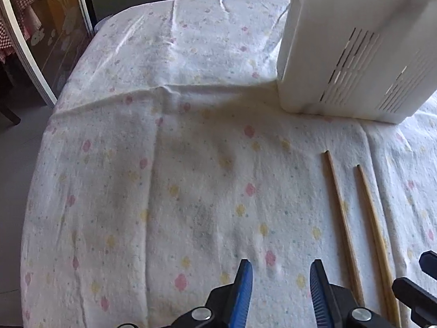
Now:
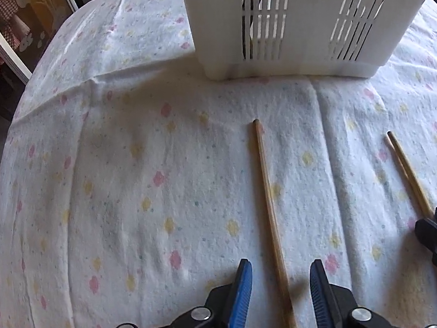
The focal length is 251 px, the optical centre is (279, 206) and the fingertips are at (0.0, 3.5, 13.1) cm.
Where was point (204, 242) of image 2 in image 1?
[294, 243]
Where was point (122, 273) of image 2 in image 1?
[216, 270]
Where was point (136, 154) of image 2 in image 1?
[226, 166]
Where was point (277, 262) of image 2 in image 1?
[351, 260]
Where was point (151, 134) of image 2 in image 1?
[239, 151]
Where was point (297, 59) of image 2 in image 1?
[357, 107]
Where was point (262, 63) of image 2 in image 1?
[331, 106]
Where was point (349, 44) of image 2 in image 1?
[394, 100]
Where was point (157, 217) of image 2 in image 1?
[252, 222]
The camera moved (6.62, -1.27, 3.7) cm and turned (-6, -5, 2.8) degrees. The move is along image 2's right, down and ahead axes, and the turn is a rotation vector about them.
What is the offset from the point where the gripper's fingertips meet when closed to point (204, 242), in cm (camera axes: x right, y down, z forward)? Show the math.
In image 1: (294, 243)
Lens distortion: small
Without the rotation = (294, 243) rotated by (6, 5, -2.8) degrees = (317, 215)
Parallax in x = 317 − 204 = 113 px
Pixels from centre = 317 − 279 = 38 px
Depth = (focal length × move right − pixels from centre × move ahead) ÷ parallax = (251 × 6.62 − 38 × 3.7) ÷ 113 = (1661.62 − 140.6) ÷ 113 = 1521.02 ÷ 113 = 13.5 cm
Right of the camera ≈ -4.2 cm
Down from the camera ≈ 2.0 cm
From the fingertips = (right, down, depth) − fingertips = (-4.2, 2.0, 13.5) − (0.0, 3.5, 13.1) = (-4.2, -1.5, 0.4) cm
If I closed now, would that point be between the fingertips? maybe
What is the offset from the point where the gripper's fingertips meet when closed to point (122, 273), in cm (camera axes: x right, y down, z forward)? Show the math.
In image 1: (216, 270)
Lens distortion: too large to triangulate
Depth ≈ 12.1 cm
Right of the camera ≈ -9.1 cm
Down from the camera ≈ 3.9 cm
From the fingertips = (right, down, depth) − fingertips = (-9.1, 3.9, 12.1) − (0.0, 3.5, 13.1) = (-9.1, 0.4, -1.0) cm
If I closed now, would that point be between the fingertips? no
